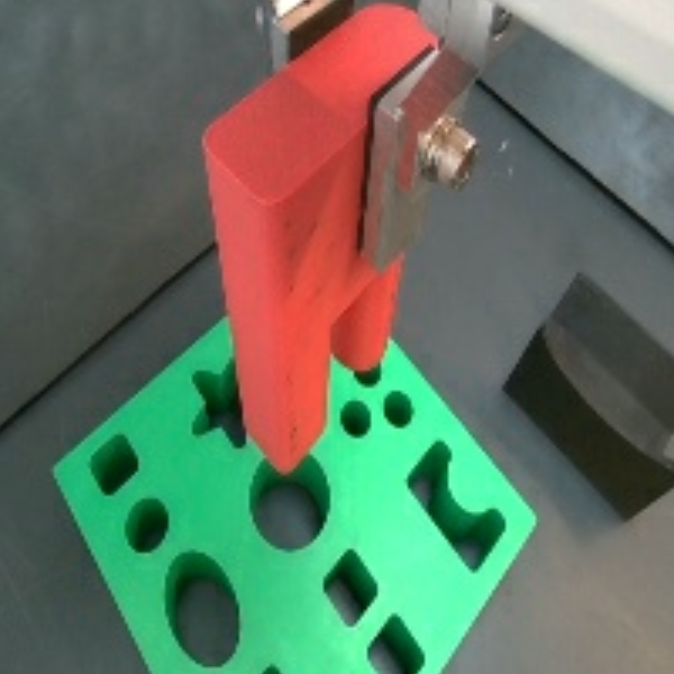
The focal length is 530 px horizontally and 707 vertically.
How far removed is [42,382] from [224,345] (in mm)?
150

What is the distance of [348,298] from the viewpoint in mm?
152

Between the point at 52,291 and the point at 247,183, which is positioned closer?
the point at 247,183

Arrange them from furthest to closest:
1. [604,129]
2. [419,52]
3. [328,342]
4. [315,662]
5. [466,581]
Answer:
[604,129] → [466,581] → [315,662] → [328,342] → [419,52]

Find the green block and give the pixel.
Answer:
[146, 517]

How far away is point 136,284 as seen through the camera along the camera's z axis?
0.440 meters

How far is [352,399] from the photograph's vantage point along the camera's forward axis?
384 millimetres

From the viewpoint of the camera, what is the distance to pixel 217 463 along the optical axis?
354 millimetres

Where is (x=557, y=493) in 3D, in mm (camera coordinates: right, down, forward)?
(174, 92, 427)

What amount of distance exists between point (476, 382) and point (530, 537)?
10.2 cm

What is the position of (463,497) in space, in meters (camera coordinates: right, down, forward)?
(0.085, 0.081, 0.365)

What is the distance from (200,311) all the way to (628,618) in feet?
1.231

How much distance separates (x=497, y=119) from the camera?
1.988ft

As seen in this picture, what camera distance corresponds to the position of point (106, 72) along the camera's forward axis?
401 millimetres

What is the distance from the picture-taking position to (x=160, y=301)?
456 millimetres

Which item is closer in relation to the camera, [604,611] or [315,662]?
[315,662]

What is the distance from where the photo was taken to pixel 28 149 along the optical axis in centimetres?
37.4

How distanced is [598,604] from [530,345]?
0.148m
